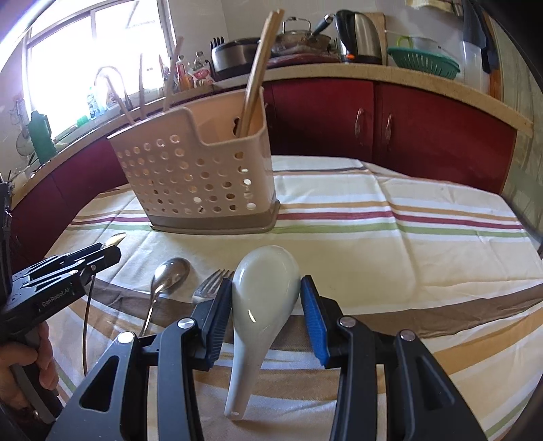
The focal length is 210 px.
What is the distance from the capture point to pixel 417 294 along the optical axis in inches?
5.41

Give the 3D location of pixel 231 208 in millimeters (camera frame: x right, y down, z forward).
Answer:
(-35, -25, 213)

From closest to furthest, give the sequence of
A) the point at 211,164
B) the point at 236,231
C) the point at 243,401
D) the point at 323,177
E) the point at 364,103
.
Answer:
the point at 243,401 < the point at 211,164 < the point at 236,231 < the point at 323,177 < the point at 364,103

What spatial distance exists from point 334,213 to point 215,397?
0.216 meters

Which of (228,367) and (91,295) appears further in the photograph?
(91,295)

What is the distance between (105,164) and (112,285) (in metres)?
0.650

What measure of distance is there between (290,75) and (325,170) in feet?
1.286

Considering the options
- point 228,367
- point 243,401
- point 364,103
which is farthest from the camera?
point 364,103

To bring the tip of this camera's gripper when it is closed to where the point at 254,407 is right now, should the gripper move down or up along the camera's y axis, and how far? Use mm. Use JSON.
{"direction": "down", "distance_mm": 80}

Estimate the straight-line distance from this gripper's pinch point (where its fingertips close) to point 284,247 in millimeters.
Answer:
82

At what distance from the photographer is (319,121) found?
1.722 feet

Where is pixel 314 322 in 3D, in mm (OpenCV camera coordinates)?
(22, 40, 84)

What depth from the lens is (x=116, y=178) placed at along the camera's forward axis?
2.090 ft

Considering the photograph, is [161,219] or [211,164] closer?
[211,164]

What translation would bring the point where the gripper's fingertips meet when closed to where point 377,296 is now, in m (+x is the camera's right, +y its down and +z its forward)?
(0.091, 0.016, 0.017)

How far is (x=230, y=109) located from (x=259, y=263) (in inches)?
6.61

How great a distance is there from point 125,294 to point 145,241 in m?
0.088

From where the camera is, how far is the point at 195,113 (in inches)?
7.77

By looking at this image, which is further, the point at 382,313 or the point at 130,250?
the point at 130,250

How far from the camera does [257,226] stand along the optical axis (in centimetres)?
22.7

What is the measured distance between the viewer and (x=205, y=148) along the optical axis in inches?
6.53

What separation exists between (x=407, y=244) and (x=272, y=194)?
15.8 centimetres

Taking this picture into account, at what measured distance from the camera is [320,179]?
0.292 metres

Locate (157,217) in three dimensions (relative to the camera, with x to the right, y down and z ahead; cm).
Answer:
(-14.4, -1.9, 25.0)

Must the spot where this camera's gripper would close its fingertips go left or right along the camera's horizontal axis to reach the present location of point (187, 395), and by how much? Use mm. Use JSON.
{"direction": "left", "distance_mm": 23}

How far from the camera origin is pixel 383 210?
8.58 inches

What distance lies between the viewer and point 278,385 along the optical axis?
0.112m
